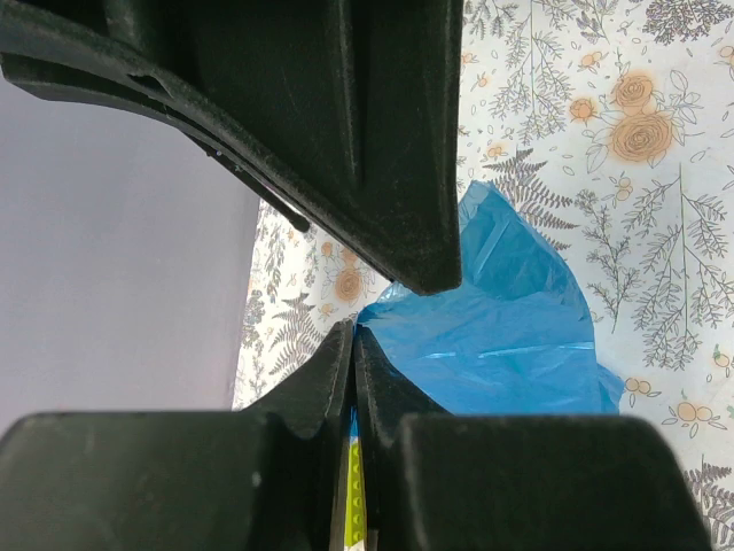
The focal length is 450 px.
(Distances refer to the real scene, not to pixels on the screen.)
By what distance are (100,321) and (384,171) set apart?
50.0 cm

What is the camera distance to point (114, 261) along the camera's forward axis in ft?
1.673

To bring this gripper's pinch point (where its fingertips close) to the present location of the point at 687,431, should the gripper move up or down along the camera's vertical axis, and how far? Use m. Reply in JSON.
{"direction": "down", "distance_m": 0.089}

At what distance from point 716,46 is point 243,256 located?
0.551 metres

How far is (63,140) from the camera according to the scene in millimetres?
469

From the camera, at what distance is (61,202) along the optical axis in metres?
0.468

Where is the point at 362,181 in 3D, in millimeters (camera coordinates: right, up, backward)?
(1, 22, -100)

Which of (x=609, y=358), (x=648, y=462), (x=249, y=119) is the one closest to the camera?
(x=648, y=462)

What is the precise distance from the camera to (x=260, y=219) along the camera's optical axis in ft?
2.092

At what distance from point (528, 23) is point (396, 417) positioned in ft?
1.568

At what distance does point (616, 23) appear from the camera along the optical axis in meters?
0.384

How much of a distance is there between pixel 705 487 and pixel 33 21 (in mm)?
416

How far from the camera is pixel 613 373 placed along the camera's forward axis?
1.142 ft

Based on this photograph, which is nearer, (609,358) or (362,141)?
(362,141)

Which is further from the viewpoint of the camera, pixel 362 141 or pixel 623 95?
pixel 623 95

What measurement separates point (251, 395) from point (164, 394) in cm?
10.8

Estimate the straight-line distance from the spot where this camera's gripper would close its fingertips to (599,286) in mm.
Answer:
291

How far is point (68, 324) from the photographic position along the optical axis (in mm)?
474

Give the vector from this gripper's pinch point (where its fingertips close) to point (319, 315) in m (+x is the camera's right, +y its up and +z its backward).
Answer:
(-0.045, -0.025, -0.395)

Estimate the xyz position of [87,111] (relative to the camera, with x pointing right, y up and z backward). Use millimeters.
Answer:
(-296, 184, -487)

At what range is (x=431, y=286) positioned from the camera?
0.358 ft

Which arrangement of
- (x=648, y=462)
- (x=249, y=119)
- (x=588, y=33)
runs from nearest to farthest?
(x=648, y=462) < (x=249, y=119) < (x=588, y=33)

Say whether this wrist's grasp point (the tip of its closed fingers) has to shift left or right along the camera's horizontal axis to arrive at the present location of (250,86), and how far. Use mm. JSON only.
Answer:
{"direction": "left", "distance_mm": 20}

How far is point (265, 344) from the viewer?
1.955ft

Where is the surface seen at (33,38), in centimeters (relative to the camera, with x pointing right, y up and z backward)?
(-5.9, 4.4, -8.0)

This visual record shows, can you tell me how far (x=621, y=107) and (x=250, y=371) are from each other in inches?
20.06
